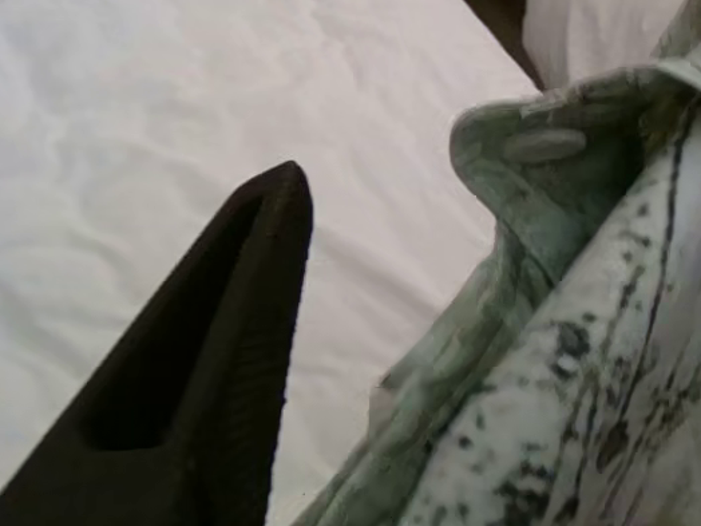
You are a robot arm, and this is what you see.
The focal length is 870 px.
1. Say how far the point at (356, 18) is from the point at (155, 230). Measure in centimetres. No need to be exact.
32
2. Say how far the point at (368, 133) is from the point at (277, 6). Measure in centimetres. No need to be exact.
18
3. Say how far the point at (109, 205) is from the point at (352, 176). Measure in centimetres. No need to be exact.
17
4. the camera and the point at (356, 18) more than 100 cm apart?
No.
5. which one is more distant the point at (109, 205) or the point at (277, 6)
point at (277, 6)
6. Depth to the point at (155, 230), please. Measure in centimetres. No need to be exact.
58
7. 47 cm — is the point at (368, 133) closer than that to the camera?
No.
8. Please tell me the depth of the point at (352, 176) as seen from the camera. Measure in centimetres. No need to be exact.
65
